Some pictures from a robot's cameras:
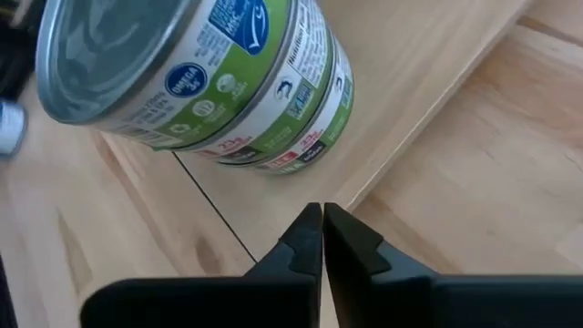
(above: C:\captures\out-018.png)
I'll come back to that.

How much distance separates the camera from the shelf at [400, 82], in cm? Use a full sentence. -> Looking through the camera, the shelf at [400, 82] is about 16.7 centimetres away.
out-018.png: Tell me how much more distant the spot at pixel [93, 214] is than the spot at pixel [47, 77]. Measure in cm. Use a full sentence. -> Along the optical axis, the spot at pixel [93, 214] lies beyond the spot at pixel [47, 77] by 18.8 centimetres.
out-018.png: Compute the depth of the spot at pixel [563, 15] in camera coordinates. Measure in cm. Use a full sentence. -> From the lens, the spot at pixel [563, 15] is about 15.0 centimetres away.
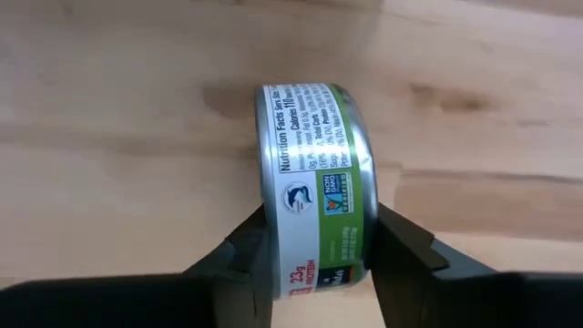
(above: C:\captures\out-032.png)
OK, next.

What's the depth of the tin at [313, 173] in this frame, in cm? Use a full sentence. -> The camera is separated from the tin at [313, 173] by 8.9 centimetres.
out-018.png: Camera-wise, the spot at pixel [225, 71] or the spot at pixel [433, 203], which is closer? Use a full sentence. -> Checking the spot at pixel [225, 71] against the spot at pixel [433, 203], the one with less depth is the spot at pixel [225, 71].
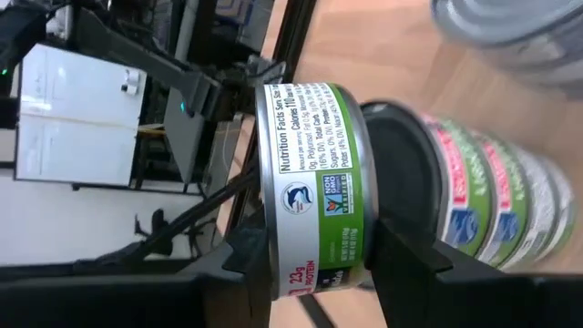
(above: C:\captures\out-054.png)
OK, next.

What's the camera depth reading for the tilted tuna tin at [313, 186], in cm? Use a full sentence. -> The camera sees the tilted tuna tin at [313, 186] at a depth of 8.5 centimetres.
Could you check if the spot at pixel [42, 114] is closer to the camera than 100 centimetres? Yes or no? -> No
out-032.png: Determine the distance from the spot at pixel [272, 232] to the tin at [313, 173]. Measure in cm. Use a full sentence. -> The actual distance between the spot at pixel [272, 232] and the tin at [313, 173] is close to 2.1 centimetres.
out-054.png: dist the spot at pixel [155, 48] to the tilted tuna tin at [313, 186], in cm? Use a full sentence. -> From the spot at pixel [155, 48] to the tilted tuna tin at [313, 186] it is 53.8 centimetres.
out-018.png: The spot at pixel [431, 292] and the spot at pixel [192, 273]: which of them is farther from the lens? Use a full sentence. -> Of the spot at pixel [431, 292] and the spot at pixel [192, 273], the more remote from the camera is the spot at pixel [192, 273].
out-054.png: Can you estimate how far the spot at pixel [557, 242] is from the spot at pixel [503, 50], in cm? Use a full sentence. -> The distance of the spot at pixel [503, 50] from the spot at pixel [557, 242] is about 11.2 centimetres.
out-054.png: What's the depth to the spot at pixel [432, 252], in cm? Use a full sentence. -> The distance from the camera to the spot at pixel [432, 252] comes out to 6.8 centimetres.
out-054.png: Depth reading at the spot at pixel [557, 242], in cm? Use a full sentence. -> The depth of the spot at pixel [557, 242] is 16.2 centimetres.
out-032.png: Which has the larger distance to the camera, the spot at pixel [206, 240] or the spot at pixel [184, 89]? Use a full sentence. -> Given the spot at pixel [206, 240] and the spot at pixel [184, 89], the farther one from the lens is the spot at pixel [206, 240].
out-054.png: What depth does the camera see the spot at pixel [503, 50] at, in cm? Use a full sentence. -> The spot at pixel [503, 50] sits 13.1 centimetres from the camera.
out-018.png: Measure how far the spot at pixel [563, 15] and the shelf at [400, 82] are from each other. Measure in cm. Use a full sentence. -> Going straight from the spot at pixel [563, 15] to the shelf at [400, 82] covers 8.5 centimetres.
